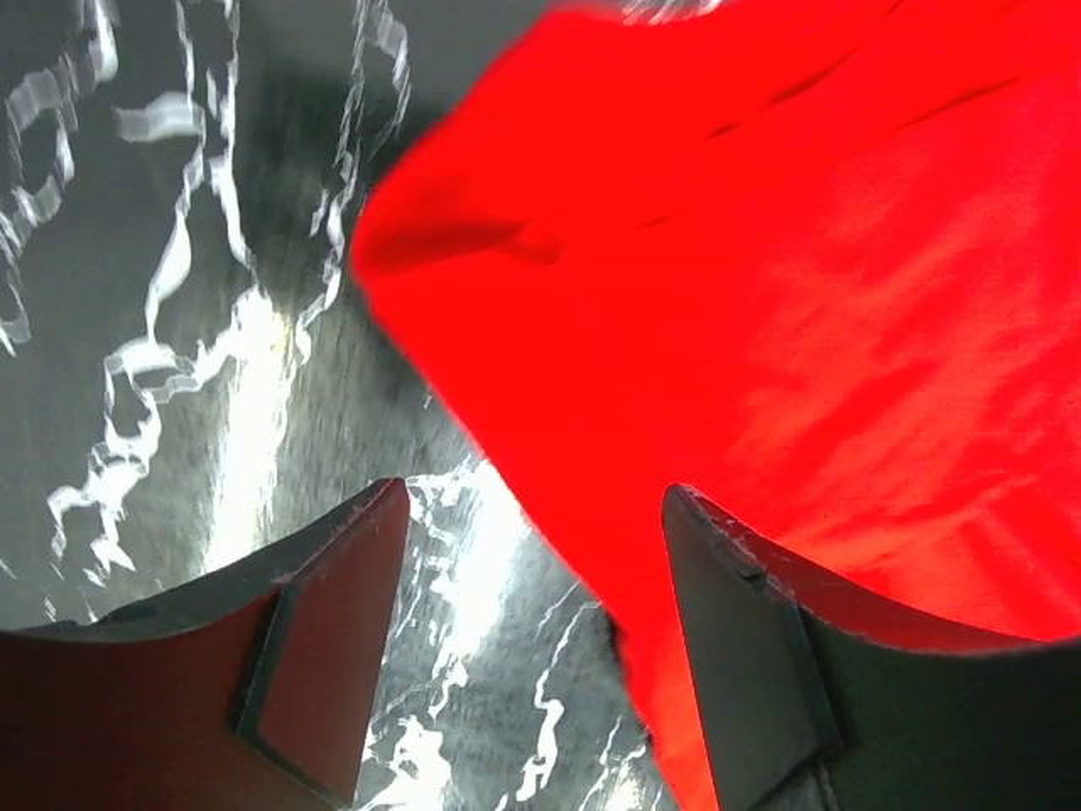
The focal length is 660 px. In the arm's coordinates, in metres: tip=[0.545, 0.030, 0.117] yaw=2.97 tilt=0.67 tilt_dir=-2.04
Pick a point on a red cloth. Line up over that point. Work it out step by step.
Red cloth: pixel (749, 252)
Spot straight below the gripper: (476, 406)
Offset right in the image ~ 0.101 m
Offset up in the image ~ 0.056 m
Image right, in the arm's axes = (cos(yaw), sin(yaw)) = (cos(2.97), sin(2.97)) = (-0.985, 0.171)
Image up, in the arm's axes = (-sin(yaw), cos(yaw)) = (-0.171, -0.985)
Move = offset right * image right + offset up * image up = 0.101 * (-0.985, 0.171) + 0.056 * (-0.171, -0.985) = (-0.109, -0.038) m
New position = tip + move = (0.545, 0.030) + (-0.109, -0.038) = (0.436, -0.008) m
Length of the move = sqrt((-0.109)**2 + (-0.038)**2) = 0.115 m
Lined up before the move (within 0.02 m)? 0.115 >= 0.02, so no
